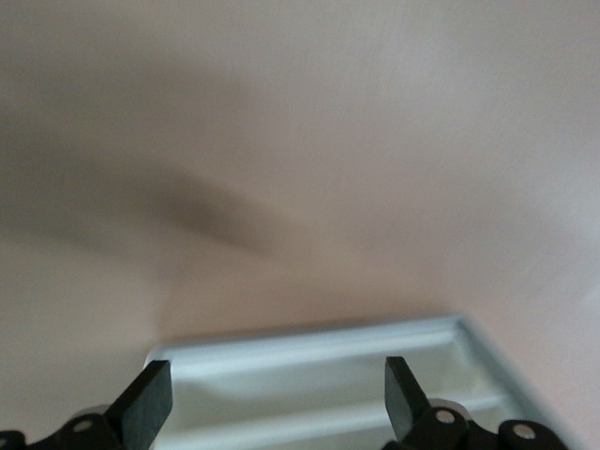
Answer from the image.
Find the depth of the spot near column 310, row 361. (Unit: millimetres) 305
distance from camera to the spot at pixel column 470, row 396? (Unit: millimetres) 290
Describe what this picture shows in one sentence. Two black gripper fingers reach in from the bottom edge in front of a pale, rimmed, tray-like object, with a blurry beige-grey surface bearing a soft dark shadow or reflection behind it.
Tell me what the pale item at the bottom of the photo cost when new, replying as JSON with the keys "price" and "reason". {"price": null, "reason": "The photo can't show what the item cost."}
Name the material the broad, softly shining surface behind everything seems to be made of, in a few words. Possibly brushed metal
